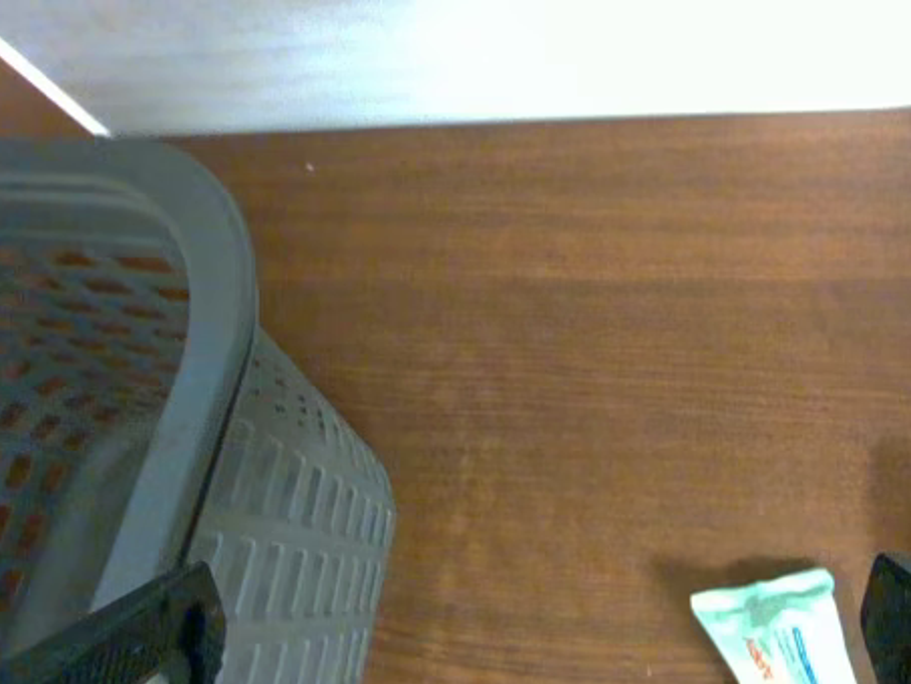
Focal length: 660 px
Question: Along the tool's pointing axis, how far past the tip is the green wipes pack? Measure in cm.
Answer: 19 cm

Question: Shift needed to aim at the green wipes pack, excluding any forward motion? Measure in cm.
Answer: 12 cm right, 21 cm down

